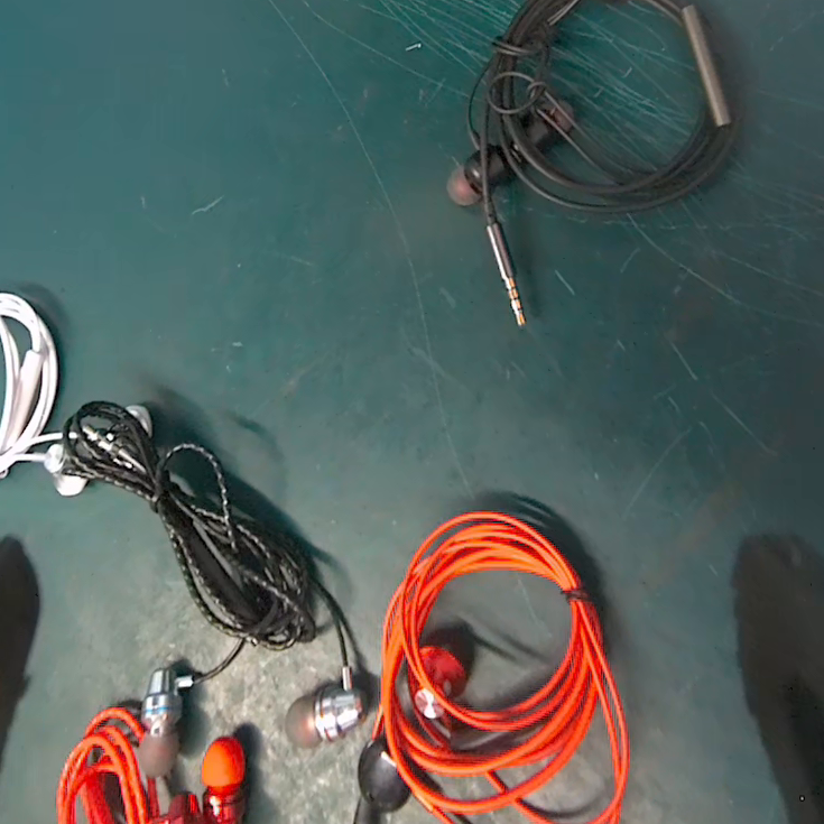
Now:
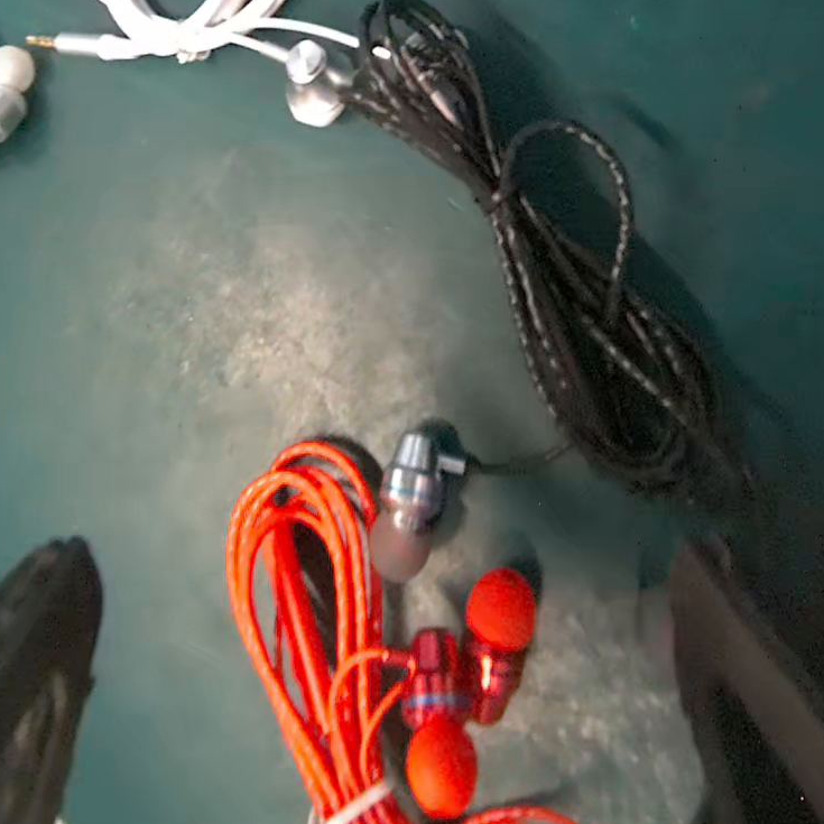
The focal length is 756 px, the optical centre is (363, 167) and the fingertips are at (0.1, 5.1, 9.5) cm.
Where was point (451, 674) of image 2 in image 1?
[196, 818]
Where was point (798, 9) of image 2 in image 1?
[298, 335]
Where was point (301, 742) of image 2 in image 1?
out of view
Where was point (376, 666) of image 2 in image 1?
out of view
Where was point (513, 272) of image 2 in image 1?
[176, 542]
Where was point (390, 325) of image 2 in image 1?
[140, 607]
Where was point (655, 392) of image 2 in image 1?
[258, 580]
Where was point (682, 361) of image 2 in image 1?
[272, 555]
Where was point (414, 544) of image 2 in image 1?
[165, 743]
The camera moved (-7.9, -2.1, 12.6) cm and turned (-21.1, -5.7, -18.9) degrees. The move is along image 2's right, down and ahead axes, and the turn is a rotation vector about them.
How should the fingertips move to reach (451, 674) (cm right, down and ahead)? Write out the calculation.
In image 1: (196, 818)
Lens distortion: small
Without the rotation = (196, 818) rotated by (21.1, 5.7, 18.9) degrees = (176, 376)
Shift in y = 376 - 674 = -298 px
Pixels from centre = 376 - 167 = 209 px
Depth = (focal length * move down - pixels from centre * move ahead) / shift = (756 * (-2.1) - 209 * 12.6) / (-298) = (-1587.6 - 2633.4) / (-298) = -4221 / (-298) = 14.2 cm
Right of the camera ~ 1.7 cm
Down from the camera ~ 8.9 cm
Offset = (right, down, depth) - fingertips = (1.7, 8.9, 14.2) - (0.1, 5.1, 9.5) = (1.6, 3.8, 4.7) cm
Between the fingers? no
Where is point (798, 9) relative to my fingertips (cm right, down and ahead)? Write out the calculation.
In image 1: (298, 335)
Lens distortion: small
Without the rotation = (298, 335) rotated by (21.1, 5.7, 18.9) degrees = (369, 40)
Shift in x = 369 - 798 = -429 px
Pixels from centre = 369 - 363 = 6 px
Depth = (focal length * move right - pixels from centre * move ahead) / shift = (756 * (-7.9) - 6 * 12.6) / (-429) = (-5972.4 - 75.6) / (-429) = -6048 / (-429) = 14.1 cm
Right of the camera ~ 8.1 cm
Down from the camera ~ -2.7 cm
Offset = (right, down, depth) - fingertips = (8.1, -2.7, 14.1) - (0.1, 5.1, 9.5) = (8.0, -7.8, 4.6) cm
Between the fingers? no
